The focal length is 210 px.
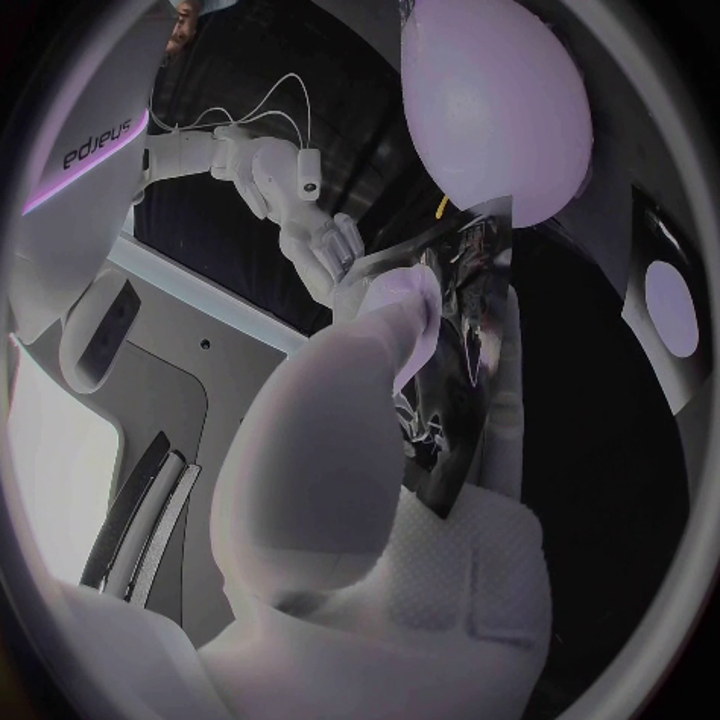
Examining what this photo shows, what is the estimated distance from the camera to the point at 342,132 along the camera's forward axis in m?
0.805

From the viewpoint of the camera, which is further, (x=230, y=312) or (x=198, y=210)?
(x=230, y=312)

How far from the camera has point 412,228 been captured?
992 millimetres

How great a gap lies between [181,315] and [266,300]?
0.657 m

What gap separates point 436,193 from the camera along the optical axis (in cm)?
85.7

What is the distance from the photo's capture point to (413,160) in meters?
0.869

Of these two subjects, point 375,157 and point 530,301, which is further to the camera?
point 375,157

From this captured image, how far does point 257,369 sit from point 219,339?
0.335m

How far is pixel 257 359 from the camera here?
1424 millimetres

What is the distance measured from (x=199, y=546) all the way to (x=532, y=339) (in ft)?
5.708

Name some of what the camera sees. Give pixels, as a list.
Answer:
- balloon [498, 105]
- packet [470, 339]

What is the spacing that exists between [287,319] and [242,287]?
42.7 centimetres

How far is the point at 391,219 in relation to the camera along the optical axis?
3.676 ft

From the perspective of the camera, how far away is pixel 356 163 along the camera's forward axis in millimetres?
912

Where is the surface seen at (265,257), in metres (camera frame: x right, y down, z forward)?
(-0.622, -0.539, 1.211)

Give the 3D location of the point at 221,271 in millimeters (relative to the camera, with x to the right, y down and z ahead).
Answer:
(-1020, -525, 1267)

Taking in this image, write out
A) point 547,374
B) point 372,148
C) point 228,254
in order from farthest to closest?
point 228,254
point 372,148
point 547,374

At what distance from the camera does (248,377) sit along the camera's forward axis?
4.404 feet
